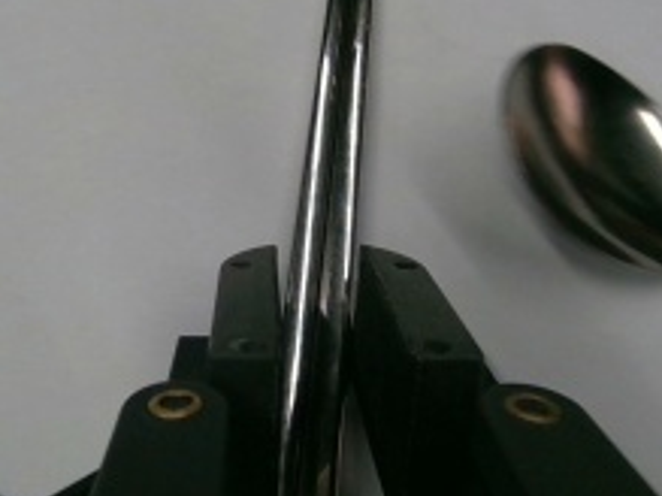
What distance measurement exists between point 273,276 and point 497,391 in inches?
1.29

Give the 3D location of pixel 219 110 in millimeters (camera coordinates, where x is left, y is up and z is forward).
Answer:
(22, 27, 129)

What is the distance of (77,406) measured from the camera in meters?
0.105

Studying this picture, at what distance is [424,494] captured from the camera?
0.241 feet

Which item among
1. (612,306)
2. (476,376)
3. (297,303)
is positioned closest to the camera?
(476,376)

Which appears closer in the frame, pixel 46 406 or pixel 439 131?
pixel 46 406

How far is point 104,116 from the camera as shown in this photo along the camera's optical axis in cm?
12.8

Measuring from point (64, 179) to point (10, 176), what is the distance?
1.1 centimetres

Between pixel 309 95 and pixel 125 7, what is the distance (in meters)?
0.048

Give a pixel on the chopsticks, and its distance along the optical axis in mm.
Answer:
[334, 192], 112 mm

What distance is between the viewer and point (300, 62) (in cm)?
13.5

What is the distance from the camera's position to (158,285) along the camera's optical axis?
114mm

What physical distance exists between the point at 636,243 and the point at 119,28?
0.108 metres

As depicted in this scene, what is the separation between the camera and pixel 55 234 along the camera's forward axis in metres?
0.117

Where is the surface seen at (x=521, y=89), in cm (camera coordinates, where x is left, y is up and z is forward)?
(-3.0, 2.6, 11.0)

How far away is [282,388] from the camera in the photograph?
0.091 m

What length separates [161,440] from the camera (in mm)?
59
